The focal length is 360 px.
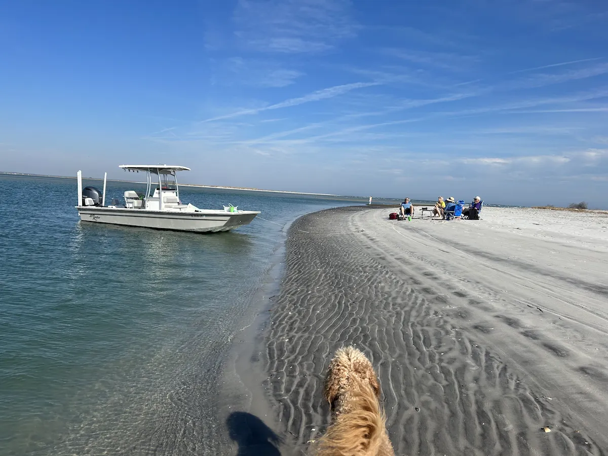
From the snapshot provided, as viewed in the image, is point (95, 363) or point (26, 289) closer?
point (95, 363)

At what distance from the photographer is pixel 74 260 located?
12.3m

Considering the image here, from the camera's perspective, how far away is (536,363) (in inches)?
187

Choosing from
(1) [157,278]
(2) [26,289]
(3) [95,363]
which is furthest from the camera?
(1) [157,278]

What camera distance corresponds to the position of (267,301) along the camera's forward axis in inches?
357

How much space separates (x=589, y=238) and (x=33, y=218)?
96.7 feet

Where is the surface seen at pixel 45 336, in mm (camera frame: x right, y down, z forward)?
(-4637, 1948, 6387)

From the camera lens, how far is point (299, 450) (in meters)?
3.74

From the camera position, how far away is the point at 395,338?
19.8 feet

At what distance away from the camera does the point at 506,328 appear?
5.86 m

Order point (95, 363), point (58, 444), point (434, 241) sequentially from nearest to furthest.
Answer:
point (58, 444) → point (95, 363) → point (434, 241)

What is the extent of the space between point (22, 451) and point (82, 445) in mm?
580

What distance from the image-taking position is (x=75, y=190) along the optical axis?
7131 cm

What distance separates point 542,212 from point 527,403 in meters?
38.9

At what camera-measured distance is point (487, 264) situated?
1023cm

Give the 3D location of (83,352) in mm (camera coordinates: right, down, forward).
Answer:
(-3658, 2062, 5906)

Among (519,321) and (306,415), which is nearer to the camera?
(306,415)

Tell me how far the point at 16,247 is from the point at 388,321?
46.5 feet

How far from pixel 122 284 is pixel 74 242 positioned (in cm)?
746

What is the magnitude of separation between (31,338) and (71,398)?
7.83 ft

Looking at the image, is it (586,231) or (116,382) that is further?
(586,231)

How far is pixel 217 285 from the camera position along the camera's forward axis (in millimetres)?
10500

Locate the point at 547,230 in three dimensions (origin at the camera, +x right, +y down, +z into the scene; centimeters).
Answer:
(1170, 11, 1712)
